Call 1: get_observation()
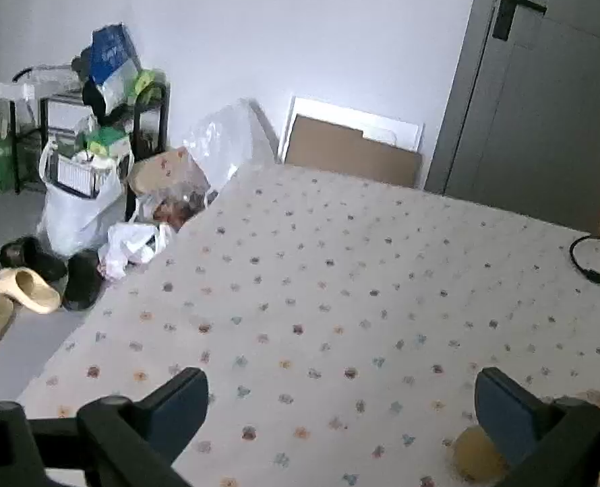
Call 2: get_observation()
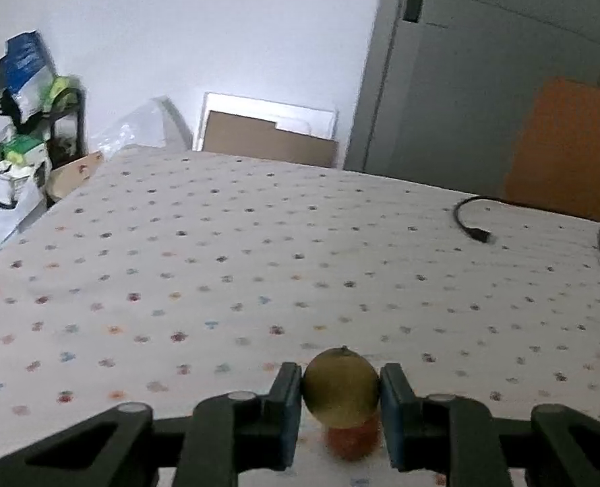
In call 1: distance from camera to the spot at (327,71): 1.6 meters
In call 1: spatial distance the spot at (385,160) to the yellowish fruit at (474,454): 1.5 meters
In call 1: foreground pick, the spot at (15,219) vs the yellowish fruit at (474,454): the yellowish fruit at (474,454)
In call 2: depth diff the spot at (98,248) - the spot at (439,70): -1.2 meters
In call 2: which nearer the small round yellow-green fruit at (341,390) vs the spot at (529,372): the small round yellow-green fruit at (341,390)
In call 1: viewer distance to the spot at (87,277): 1.4 meters
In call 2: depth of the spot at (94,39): 1.6 meters
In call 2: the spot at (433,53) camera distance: 1.5 meters
